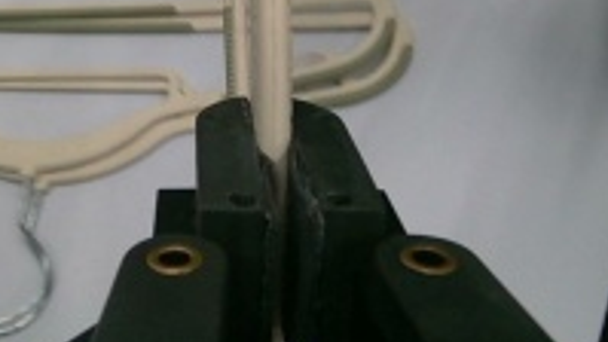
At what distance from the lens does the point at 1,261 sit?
11.91 inches

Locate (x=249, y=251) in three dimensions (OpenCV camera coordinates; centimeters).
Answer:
(-0.7, 1.0, 8.0)

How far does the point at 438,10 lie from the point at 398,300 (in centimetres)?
39.3

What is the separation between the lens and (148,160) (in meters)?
0.34

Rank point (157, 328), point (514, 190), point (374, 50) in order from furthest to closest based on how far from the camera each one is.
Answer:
point (374, 50) → point (514, 190) → point (157, 328)

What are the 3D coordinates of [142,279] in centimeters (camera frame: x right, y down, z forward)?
(-1.7, 1.1, 6.9)

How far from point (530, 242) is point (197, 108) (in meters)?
0.18

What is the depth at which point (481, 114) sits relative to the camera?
0.39 m

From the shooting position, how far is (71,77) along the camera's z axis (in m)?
0.37

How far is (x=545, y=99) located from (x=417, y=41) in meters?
0.08

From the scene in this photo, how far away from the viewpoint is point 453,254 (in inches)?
2.96

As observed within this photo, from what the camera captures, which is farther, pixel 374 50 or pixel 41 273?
pixel 374 50

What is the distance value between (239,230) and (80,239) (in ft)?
0.84

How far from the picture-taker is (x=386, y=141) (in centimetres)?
37.0

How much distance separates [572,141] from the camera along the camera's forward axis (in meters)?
0.39

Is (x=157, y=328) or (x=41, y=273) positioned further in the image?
(x=41, y=273)

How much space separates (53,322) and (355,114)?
194 mm

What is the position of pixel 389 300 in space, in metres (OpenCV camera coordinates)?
(0.008, 0.013, 0.070)

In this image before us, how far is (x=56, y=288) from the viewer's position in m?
0.30

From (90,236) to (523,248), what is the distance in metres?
0.21

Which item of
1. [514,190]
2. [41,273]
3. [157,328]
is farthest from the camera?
[514,190]

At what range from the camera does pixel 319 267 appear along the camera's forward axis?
7.9 centimetres

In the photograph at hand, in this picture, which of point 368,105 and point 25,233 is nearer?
point 25,233
